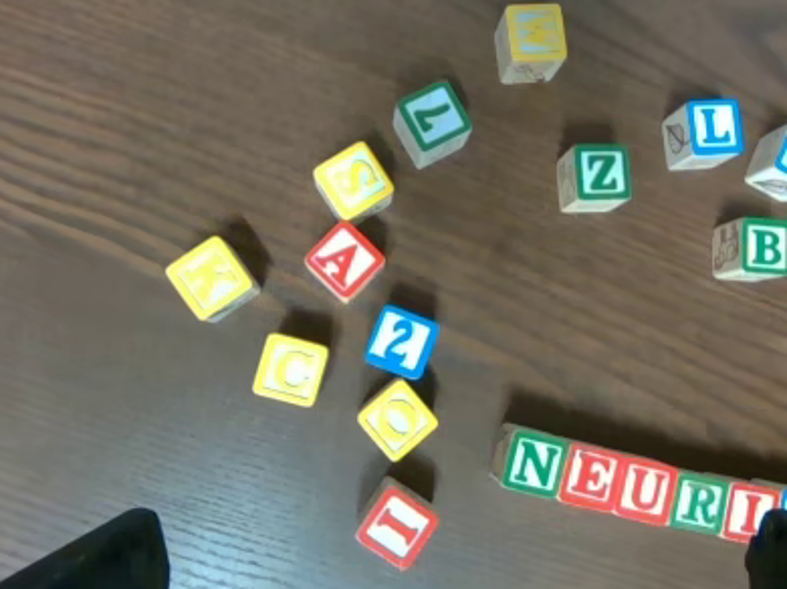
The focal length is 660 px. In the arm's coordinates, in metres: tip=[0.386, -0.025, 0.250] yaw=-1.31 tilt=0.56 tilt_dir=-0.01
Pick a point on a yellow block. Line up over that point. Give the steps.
Yellow block: at (293, 360)
Going straight down, the gripper lands at: (371, 425)
Offset right in the picture ~ -0.038 m
Offset up in the picture ~ 0.032 m
Picture right, in the arm's axes = (cos(yaw), sin(yaw)) = (cos(-1.31), sin(-1.31)) = (0.258, -0.966)
Picture up, in the arm's axes = (-sin(yaw), cos(yaw)) = (0.966, 0.258)
Move = offset right * picture right + offset up * picture up = -0.038 * (0.258, -0.966) + 0.032 * (0.966, 0.258) = (0.021, 0.045) m
New position = tip + move = (0.386, -0.025) + (0.021, 0.045) = (0.407, 0.020) m
Length of the move = sqrt(0.021**2 + 0.045**2) = 0.050 m
Lined up to begin with (within 0.02 m)? 0.050 >= 0.02, so no
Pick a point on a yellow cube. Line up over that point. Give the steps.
Yellow cube: at (396, 418)
Going straight down, the gripper lands at: (371, 425)
Offset right in the picture ~ 0.012 m
Offset up in the picture ~ 0.004 m
Picture right, in the arm's axes = (cos(yaw), sin(yaw)) = (cos(-1.31), sin(-1.31)) = (0.258, -0.966)
Picture up, in the arm's axes = (-sin(yaw), cos(yaw)) = (0.966, 0.258)
Move = offset right * picture right + offset up * picture up = 0.012 * (0.258, -0.966) + 0.004 * (0.966, 0.258) = (0.007, -0.011) m
New position = tip + move = (0.386, -0.025) + (0.007, -0.011) = (0.393, -0.036) m
Length of the move = sqrt(0.007**2 + (-0.011)**2) = 0.013 m
Lined up to begin with (within 0.02 m)? 0.013 < 0.02, so yes
